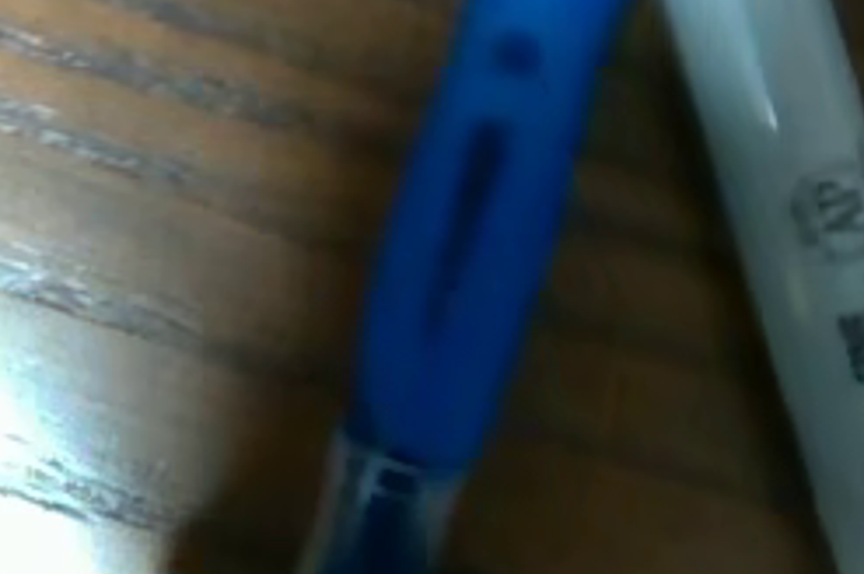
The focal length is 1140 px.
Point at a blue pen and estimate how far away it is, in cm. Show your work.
Position in the image: (466, 250)
Edges: (380, 260), (529, 309)
Size in the image = √((529 − 380)² + (309 − 260)²) = 157 px
True size ≈ 1.2 cm
Distance from the camera = focal length × true size ÷ size in the image = 1140 × 1.2 ÷ 157 = 8.7 cm
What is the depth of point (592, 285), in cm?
9.3
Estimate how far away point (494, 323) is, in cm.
8.8
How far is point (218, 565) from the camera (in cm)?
9.8
